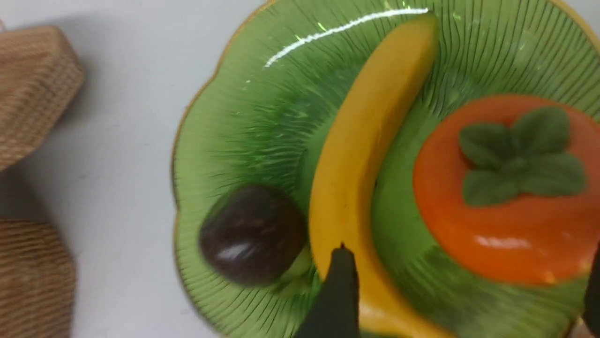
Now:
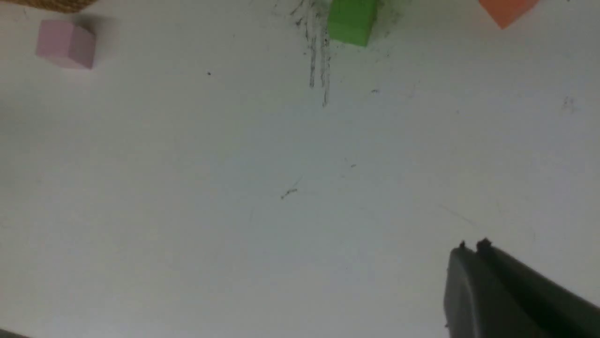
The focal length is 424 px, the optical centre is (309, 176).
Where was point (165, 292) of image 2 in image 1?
out of view
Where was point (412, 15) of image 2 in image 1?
out of view
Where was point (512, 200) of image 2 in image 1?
out of view
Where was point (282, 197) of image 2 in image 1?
out of view
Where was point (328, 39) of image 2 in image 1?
out of view
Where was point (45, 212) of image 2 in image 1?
out of view
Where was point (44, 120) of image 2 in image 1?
out of view
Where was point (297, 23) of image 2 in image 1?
out of view
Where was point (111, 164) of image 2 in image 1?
out of view
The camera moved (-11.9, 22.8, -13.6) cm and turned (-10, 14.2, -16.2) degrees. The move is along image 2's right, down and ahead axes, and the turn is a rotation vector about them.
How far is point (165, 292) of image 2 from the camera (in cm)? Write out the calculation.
Match in image 1: out of view, so can't triangulate
Depth ≈ 39.8 cm
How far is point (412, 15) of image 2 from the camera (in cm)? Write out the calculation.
Match in image 1: out of view, so can't triangulate
Depth ≈ 39.4 cm
